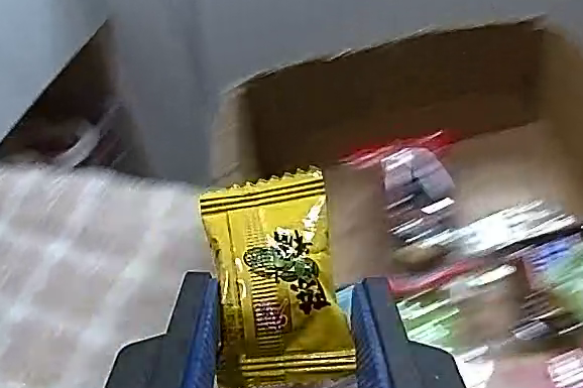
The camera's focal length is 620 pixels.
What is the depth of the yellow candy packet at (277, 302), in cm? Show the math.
Actual span ≈ 4.3 cm
Opposite edges: (263, 181), (287, 381)
Span in pixels = √((287 - 263)² + (381 - 181)²) = 201 px
Distance from the camera = focal length × actual span / span in pixels = 620 × 4.3 / 201 = 13.3 cm
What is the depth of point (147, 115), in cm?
89.0
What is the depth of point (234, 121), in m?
0.269
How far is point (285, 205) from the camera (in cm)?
13.3
